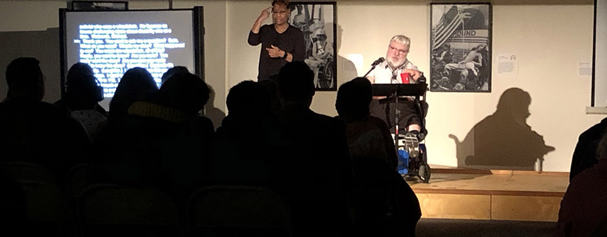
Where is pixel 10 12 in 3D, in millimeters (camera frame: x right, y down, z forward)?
(-3199, -1158, 11671)

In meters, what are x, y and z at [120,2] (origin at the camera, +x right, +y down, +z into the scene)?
(-1.97, -1.24, 11.48)

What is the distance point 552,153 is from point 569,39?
1243mm

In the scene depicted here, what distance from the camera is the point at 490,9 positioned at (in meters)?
11.1

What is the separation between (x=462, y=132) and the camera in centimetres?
1130

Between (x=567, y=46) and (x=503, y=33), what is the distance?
2.26ft

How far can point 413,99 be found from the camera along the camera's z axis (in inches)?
399

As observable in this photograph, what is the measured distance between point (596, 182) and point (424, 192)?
579cm

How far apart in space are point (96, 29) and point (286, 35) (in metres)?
1.96

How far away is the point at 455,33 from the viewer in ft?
36.5

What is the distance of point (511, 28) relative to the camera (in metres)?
11.1

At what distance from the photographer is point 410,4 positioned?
36.8 ft

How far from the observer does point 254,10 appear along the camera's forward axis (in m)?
11.5

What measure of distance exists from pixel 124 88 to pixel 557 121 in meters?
6.58

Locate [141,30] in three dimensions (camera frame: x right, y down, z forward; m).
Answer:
(-1.65, -0.89, 10.80)

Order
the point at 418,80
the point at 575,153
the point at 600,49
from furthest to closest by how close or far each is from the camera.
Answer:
the point at 418,80 > the point at 600,49 > the point at 575,153

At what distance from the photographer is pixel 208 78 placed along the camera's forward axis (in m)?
11.4

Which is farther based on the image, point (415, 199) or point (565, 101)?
point (565, 101)

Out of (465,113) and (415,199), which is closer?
(415,199)

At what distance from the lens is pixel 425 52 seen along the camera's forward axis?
11.2 metres

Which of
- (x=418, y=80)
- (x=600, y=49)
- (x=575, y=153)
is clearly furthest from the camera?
(x=418, y=80)

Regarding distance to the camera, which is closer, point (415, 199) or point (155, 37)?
point (415, 199)

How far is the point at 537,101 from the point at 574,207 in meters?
8.36
